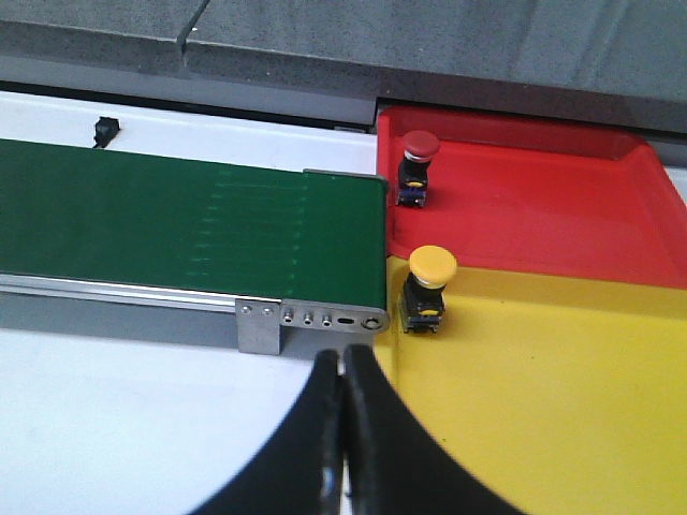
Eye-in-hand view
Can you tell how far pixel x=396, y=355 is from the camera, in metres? 0.437 metres, roughly.
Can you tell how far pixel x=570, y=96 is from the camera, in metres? 0.588 metres, roughly.
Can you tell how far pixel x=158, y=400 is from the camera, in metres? 0.395 metres, roughly.
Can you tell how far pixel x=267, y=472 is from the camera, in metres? 0.070 metres, roughly.
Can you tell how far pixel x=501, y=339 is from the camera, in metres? 0.456 metres, roughly.
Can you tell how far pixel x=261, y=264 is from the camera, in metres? 0.405 metres, roughly.
